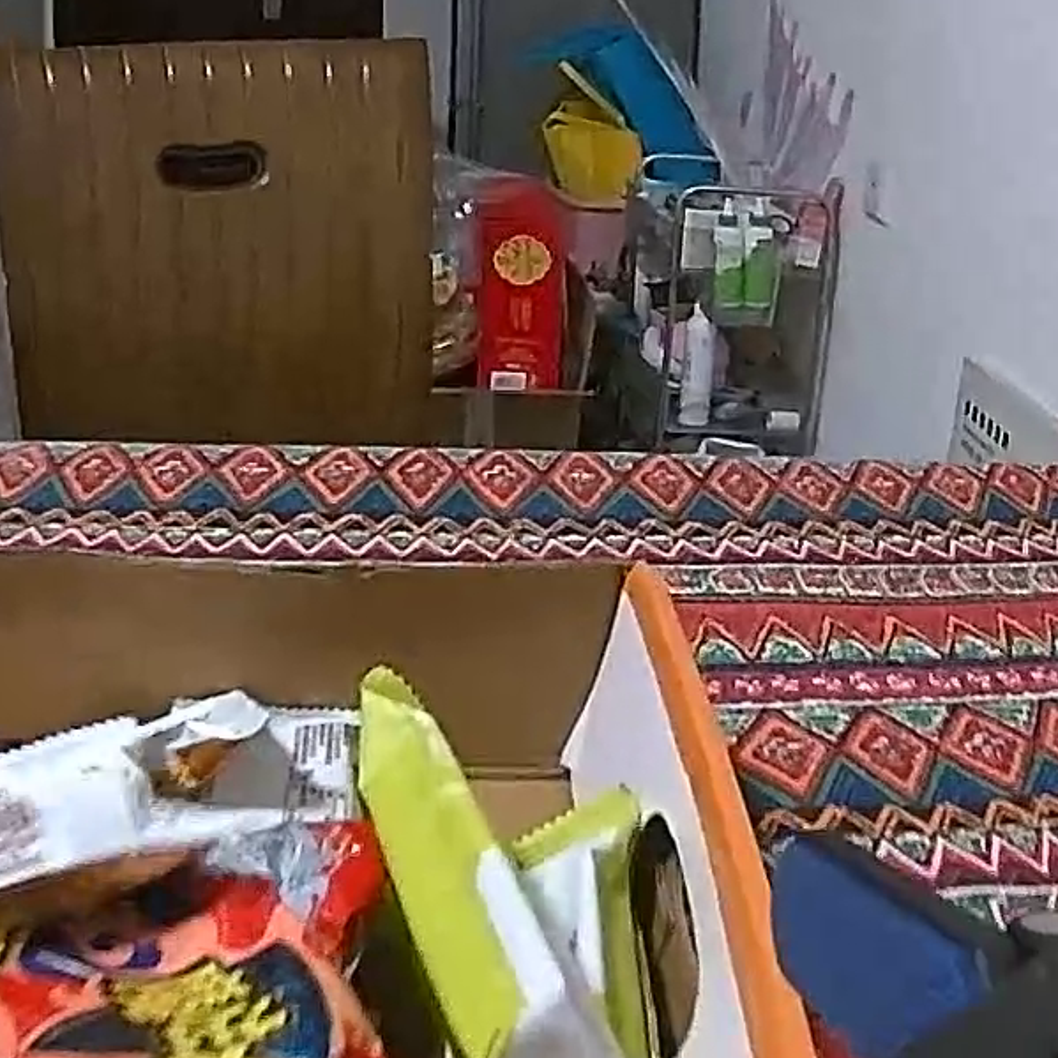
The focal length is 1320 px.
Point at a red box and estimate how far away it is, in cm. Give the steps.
Pixel: (518, 223)
Endpoints: (519, 180), (522, 389)
Size in pixels = √((522 − 519)² + (389 − 180)²) = 209 px
Physical size ≈ 31.1 cm
Distance = focal length × physical size ÷ size in pixels = 1320 × 31.1 ÷ 209 = 196.4 cm
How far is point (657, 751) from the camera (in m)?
0.294
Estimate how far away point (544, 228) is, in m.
1.885
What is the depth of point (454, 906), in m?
0.216
